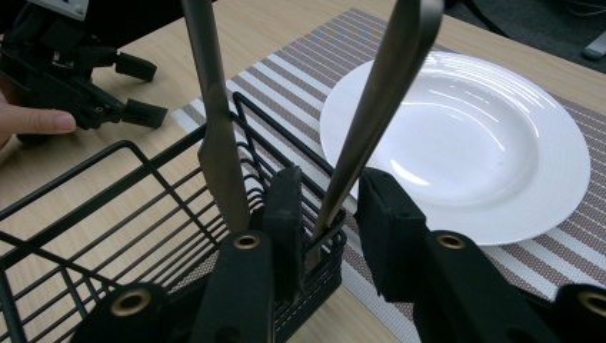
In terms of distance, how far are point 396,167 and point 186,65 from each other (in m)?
0.292

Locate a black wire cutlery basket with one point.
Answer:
(127, 145)

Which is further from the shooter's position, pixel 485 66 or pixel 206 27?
pixel 485 66

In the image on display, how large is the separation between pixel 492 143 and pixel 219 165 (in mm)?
248

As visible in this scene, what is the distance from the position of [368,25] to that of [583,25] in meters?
1.623

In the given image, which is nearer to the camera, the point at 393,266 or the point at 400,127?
the point at 393,266

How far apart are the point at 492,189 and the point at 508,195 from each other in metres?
0.015

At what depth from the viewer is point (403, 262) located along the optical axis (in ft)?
0.246

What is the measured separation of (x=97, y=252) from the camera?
9.89 inches

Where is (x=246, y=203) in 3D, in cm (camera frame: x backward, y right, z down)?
(-18.3, -3.3, 1.9)

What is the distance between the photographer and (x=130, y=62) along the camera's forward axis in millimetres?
351

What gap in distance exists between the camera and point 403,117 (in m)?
0.306

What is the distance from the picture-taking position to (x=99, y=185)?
0.956ft

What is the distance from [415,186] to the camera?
0.261 metres

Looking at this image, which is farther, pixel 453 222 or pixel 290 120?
pixel 290 120

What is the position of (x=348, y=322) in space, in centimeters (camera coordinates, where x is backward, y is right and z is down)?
(-21.3, 3.1, 10.4)

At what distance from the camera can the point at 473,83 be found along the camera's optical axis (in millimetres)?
299

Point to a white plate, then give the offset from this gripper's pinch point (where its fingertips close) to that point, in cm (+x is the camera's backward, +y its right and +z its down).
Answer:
[463,143], offset (-17.1, 13.9, -3.2)

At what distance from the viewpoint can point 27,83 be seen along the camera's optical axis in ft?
0.846
